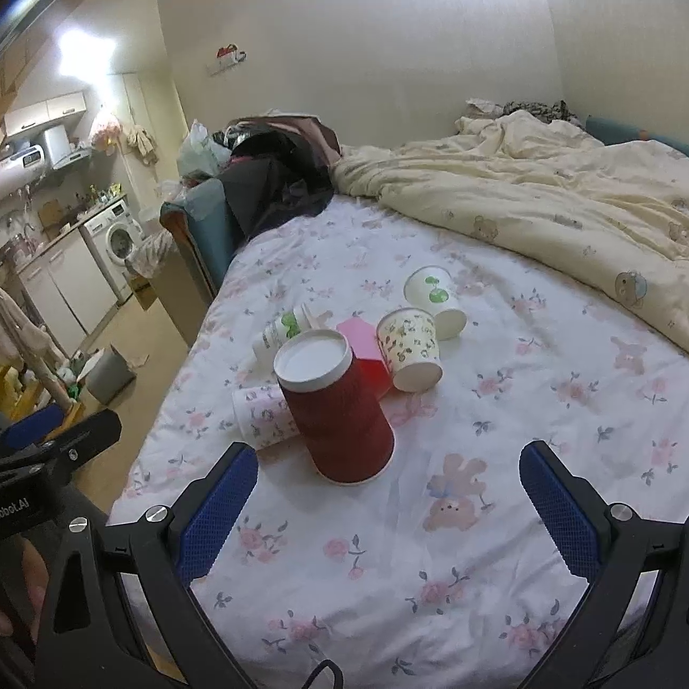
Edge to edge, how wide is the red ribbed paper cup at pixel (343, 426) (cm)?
Maybe 6 centimeters.
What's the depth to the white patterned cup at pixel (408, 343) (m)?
Somewhere near 0.33 meters.
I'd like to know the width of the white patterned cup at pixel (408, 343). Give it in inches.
2 inches, roughly.
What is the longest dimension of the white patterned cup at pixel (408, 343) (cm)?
9 centimeters.
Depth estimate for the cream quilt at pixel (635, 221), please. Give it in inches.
Depth: 18 inches.
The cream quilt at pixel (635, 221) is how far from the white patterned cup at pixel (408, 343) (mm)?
It comes to 527 millimeters.
